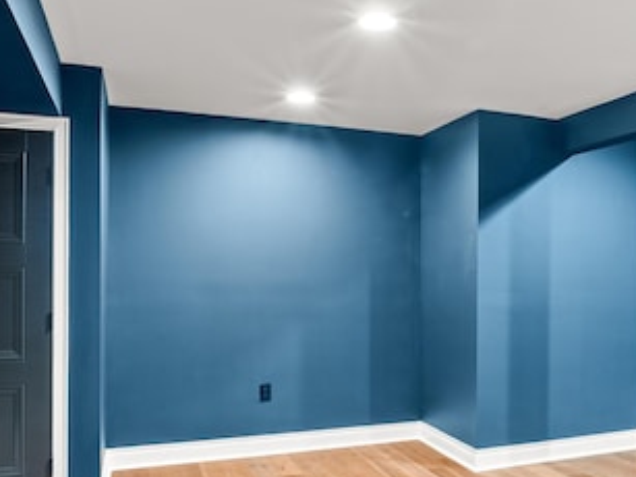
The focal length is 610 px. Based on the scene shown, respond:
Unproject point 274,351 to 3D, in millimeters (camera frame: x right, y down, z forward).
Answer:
(-307, 838, 4472)

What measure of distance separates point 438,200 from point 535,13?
210cm

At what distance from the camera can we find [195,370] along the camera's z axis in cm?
430

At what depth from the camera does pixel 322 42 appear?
304 cm

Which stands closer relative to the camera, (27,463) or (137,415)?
(27,463)

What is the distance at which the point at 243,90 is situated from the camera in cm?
385

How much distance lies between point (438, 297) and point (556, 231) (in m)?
0.98

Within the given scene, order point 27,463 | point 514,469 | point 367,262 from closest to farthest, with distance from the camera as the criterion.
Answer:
point 27,463
point 514,469
point 367,262

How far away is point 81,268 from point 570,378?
3332mm

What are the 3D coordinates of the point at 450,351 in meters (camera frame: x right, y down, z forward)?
(0.98, 0.83, 4.35)

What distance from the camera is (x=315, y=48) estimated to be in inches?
123

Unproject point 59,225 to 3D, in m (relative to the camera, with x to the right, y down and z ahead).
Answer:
(-1.36, -0.06, 3.37)

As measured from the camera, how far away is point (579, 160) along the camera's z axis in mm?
4402

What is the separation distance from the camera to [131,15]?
9.15 ft

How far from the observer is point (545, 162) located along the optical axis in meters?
4.27

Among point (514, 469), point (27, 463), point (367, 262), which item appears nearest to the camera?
point (27, 463)

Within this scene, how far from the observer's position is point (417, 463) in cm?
412

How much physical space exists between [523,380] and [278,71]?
2597mm

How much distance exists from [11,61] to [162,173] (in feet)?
5.94

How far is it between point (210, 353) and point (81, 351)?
1109 millimetres

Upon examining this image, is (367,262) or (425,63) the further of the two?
(367,262)

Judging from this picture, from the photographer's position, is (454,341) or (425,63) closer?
(425,63)

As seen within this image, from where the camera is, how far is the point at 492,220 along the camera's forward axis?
4.12 meters
